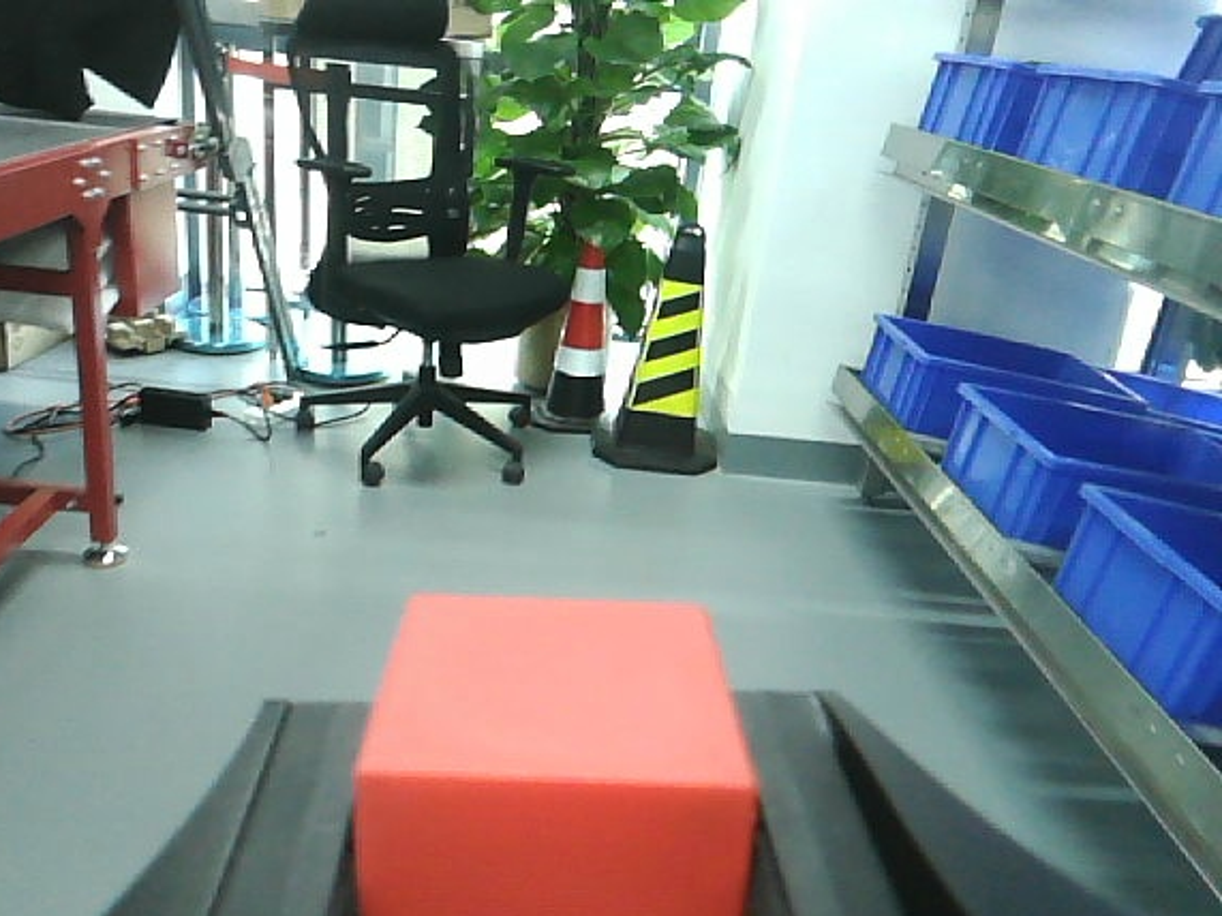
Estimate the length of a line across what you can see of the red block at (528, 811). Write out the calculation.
Real span ≈ 3.5 cm
Opposite edges: (356, 811), (756, 811)
Apparent span = 756 − 356 = 400 px
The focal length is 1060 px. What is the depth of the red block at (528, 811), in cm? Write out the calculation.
Depth = focal length × real span / apparent span = 1060 × 3.5 / 400 = 9.3 cm
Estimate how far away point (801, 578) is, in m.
2.299
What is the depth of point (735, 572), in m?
2.313
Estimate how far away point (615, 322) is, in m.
3.187
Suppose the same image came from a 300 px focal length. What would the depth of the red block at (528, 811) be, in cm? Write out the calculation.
Depth = focal length × real span / apparent span = 300 × 3.5 / 400 = 2.6 cm
